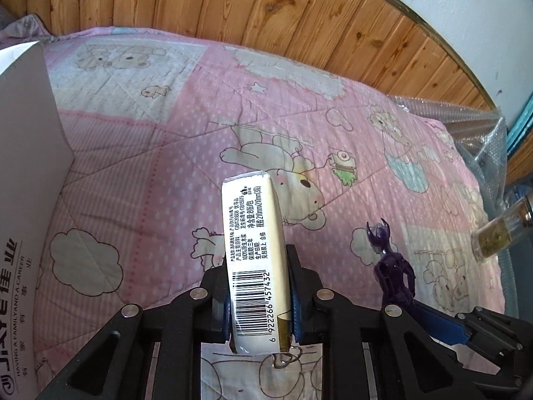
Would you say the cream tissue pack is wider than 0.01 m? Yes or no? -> yes
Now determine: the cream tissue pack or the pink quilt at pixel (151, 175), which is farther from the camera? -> the pink quilt
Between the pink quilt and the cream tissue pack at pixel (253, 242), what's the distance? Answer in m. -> 0.132 m
